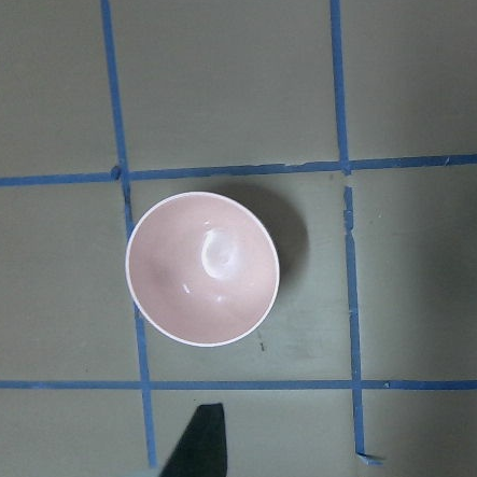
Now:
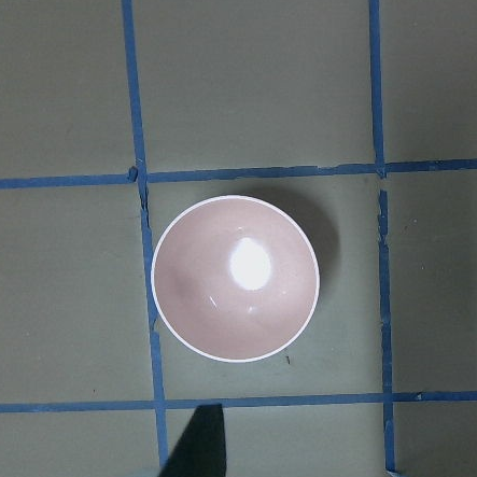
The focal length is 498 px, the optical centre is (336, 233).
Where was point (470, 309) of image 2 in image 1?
[433, 301]
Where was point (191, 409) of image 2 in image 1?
[172, 392]
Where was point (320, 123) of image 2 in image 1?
[288, 123]
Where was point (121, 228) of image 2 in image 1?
[106, 223]
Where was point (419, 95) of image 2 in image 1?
[382, 95]
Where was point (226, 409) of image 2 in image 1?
[206, 392]
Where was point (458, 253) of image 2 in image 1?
[421, 247]
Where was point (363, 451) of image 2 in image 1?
[333, 435]
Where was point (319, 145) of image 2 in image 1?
[287, 144]
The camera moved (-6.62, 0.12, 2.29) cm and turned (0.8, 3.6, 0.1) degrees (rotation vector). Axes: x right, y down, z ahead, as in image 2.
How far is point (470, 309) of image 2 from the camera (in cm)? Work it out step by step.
Match in image 1: (433, 301)
Lens distortion: small
Without the rotation = (433, 301) rotated by (-0.8, -3.6, -0.1) degrees = (401, 307)
Disparity in x = 401 - 470 = -69 px
Pixels from centre = 401 - 336 = 65 px
Depth = (focal length * move right - pixels from centre * move ahead) / disparity = (498 * (-6.62) - 65 * 2.29) / (-69) = (-3296.76 - 148.85) / (-69) = -3445.61 / (-69) = 49.9 cm
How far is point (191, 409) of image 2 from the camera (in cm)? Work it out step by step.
Match in image 1: (172, 392)
Lens distortion: small
Without the rotation = (172, 392) rotated by (-0.8, -3.6, -0.1) degrees = (136, 404)
Disparity in x = 136 - 191 = -55 px
Pixels from centre = 136 - 336 = -200 px
Depth = (focal length * move right - pixels from centre * move ahead) / disparity = (498 * (-6.62) - (-200) * 2.29) / (-55) = (-3296.76 - (-458)) / (-55) = -2838.76 / (-55) = 51.6 cm
